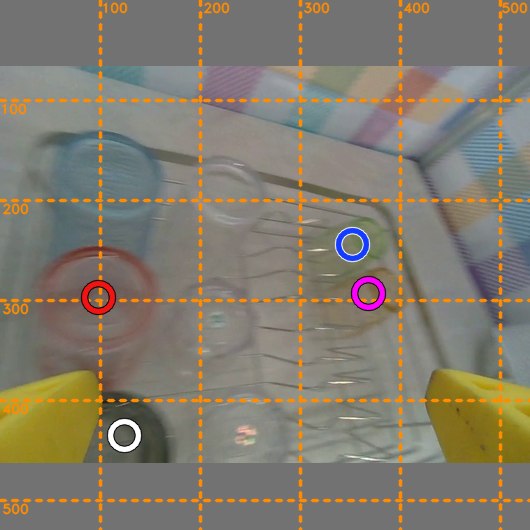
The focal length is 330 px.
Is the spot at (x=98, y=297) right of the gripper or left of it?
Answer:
Left
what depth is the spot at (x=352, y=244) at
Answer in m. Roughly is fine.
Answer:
0.39 m
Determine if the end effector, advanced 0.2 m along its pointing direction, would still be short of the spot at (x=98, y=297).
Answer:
No
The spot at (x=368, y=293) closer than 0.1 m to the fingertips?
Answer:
No
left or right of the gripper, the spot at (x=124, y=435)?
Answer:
Left
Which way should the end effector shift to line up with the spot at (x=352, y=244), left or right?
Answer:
Right
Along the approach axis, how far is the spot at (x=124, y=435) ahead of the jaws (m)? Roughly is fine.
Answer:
0.12 m
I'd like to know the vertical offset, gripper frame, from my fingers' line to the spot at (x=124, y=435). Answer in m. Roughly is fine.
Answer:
Down 0.19 m
